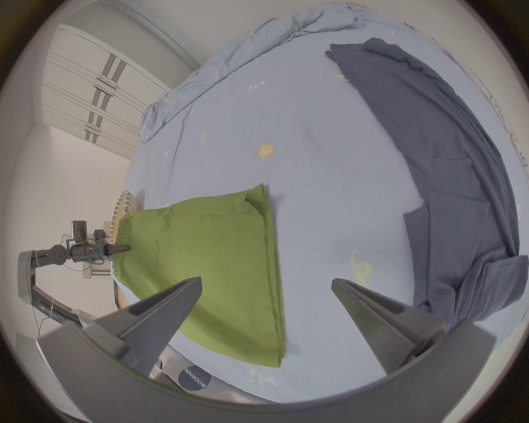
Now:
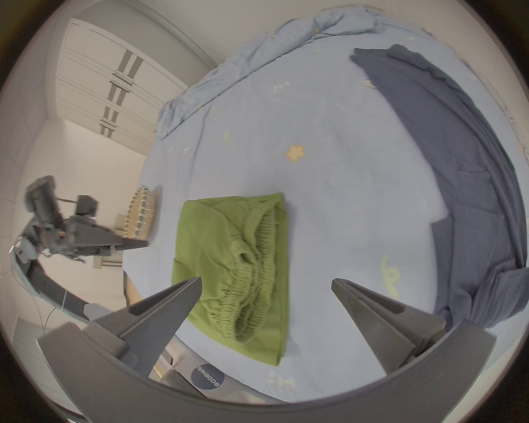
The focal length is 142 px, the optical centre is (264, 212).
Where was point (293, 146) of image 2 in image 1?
[263, 144]
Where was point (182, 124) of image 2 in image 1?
[163, 127]
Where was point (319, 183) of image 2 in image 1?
[287, 180]
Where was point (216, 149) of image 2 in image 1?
[193, 151]
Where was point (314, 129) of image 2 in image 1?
[284, 126]
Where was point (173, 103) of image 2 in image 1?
[156, 106]
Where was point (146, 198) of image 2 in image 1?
[128, 203]
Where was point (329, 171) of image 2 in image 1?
[297, 167]
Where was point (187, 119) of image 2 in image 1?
[169, 122]
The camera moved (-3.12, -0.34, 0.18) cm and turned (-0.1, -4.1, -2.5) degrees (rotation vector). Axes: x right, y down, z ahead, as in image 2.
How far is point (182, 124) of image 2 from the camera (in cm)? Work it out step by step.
In image 1: (163, 127)
Lens distortion: too large to triangulate
Estimated depth ≈ 63.6 cm
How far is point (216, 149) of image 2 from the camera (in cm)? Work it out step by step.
In image 1: (193, 151)
Lens distortion: too large to triangulate
Estimated depth ≈ 36.6 cm
